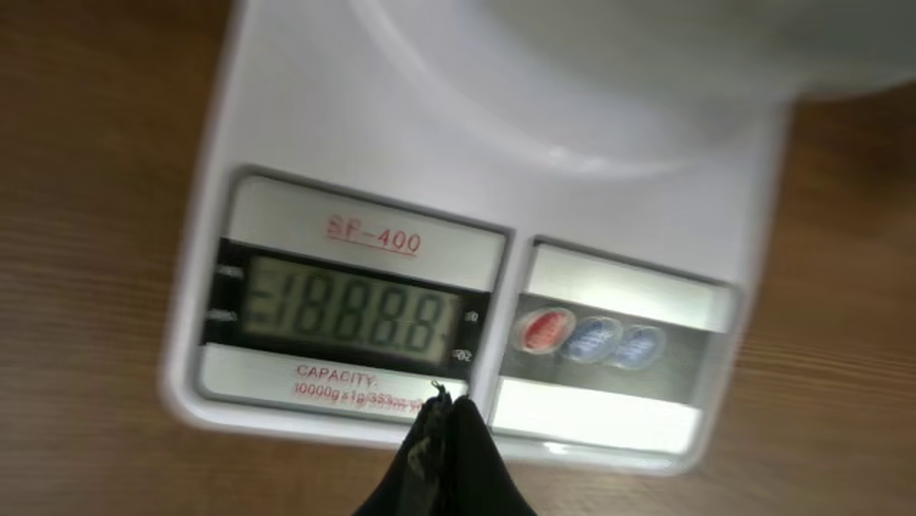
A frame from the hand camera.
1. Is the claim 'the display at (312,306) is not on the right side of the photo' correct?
Yes.
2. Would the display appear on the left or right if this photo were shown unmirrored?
Left.
